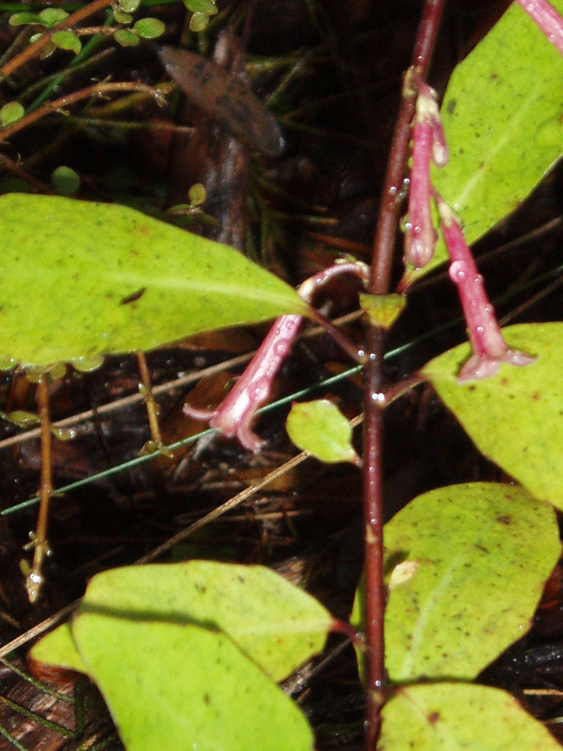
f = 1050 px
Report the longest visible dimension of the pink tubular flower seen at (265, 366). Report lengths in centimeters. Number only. 2.6
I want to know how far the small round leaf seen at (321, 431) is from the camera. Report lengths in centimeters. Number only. 12.6
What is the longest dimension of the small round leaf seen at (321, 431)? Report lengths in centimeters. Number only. 1.0
